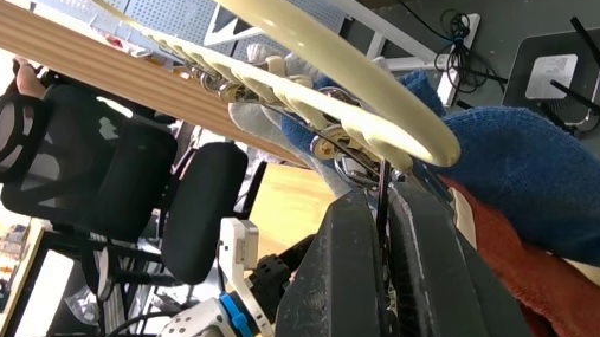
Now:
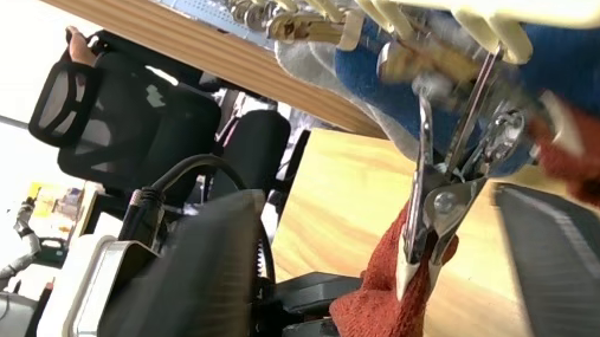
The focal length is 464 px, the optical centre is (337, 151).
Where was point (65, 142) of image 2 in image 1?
[10, 177]
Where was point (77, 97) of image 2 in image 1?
[24, 130]
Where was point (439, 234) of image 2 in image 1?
moved
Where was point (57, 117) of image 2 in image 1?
[2, 151]
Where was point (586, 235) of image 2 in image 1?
on the gripper
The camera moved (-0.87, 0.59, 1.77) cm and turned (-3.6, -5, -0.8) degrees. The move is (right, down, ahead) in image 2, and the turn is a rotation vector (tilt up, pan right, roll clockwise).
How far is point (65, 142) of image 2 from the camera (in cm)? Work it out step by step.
Match in image 1: (10, 177)
Lens distortion: small
Corrected for the turn = (10, 177) rotated by (3.6, 5, 0.8) degrees = (67, 143)
Parallax in x = 67 - 65 = 2 px, too small to triangulate
Depth ≈ 159.2 cm
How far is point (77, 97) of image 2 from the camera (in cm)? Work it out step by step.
Match in image 1: (24, 130)
Lens distortion: small
Corrected for the turn = (24, 130) rotated by (3.6, 5, 0.8) degrees = (79, 99)
Parallax in x = 79 - 77 = 2 px, too small to triangulate
Depth ≈ 157.6 cm
